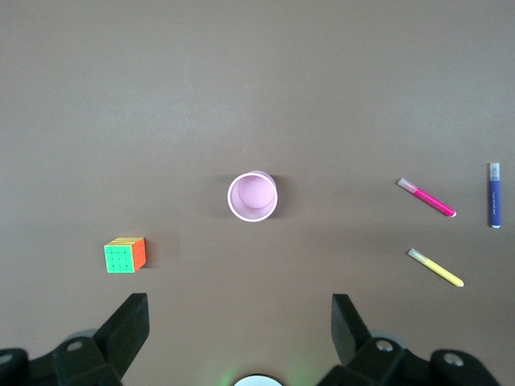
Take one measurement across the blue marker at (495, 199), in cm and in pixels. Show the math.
Real size ≈ 12.9 cm
Edge pixels: (495, 163), (495, 227)
Size in the image = 227 - 163 = 64 px
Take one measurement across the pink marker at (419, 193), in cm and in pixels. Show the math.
Real size ≈ 13.3 cm
Edge pixels: (398, 181), (455, 215)
Size in the image = √((455 - 398)² + (215 - 181)²) = 66 px
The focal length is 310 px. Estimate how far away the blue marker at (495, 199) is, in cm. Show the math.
Distance from the camera = focal length × real size / size in the image = 310 × 12.9 / 64 = 62.5 cm
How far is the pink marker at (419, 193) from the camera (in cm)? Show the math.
Distance from the camera = focal length × real size / size in the image = 310 × 13.3 / 66 = 62.5 cm
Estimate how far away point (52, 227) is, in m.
0.706
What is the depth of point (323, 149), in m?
0.633
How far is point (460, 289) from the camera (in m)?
0.655
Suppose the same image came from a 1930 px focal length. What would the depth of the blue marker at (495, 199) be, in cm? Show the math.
Distance from the camera = focal length × real size / size in the image = 1930 × 12.9 / 64 = 389.0 cm
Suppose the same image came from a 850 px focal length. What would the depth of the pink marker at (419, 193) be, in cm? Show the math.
Distance from the camera = focal length × real size / size in the image = 850 × 13.3 / 66 = 171.3 cm
